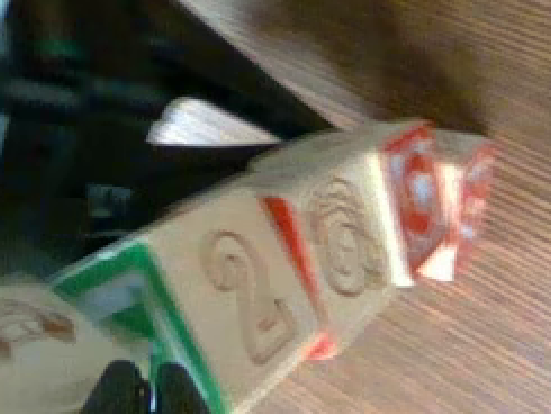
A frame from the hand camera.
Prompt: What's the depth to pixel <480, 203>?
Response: 19.8 cm

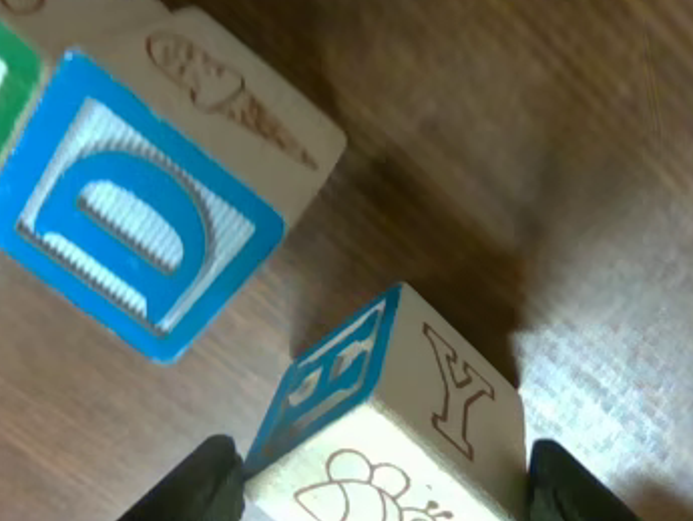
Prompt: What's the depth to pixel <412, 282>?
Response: 10.8 cm

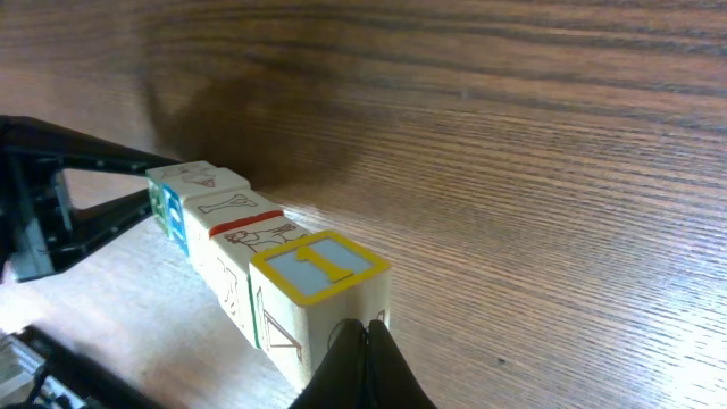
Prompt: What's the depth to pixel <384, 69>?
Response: 14.2 cm

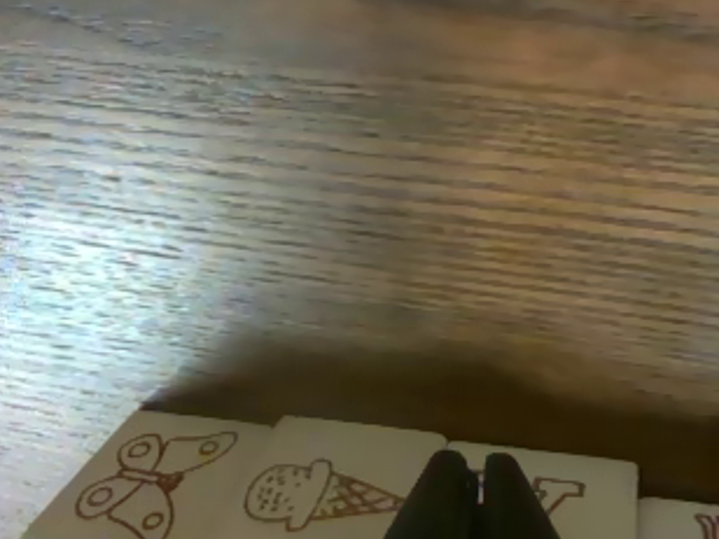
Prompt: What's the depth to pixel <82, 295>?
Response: 13.8 cm

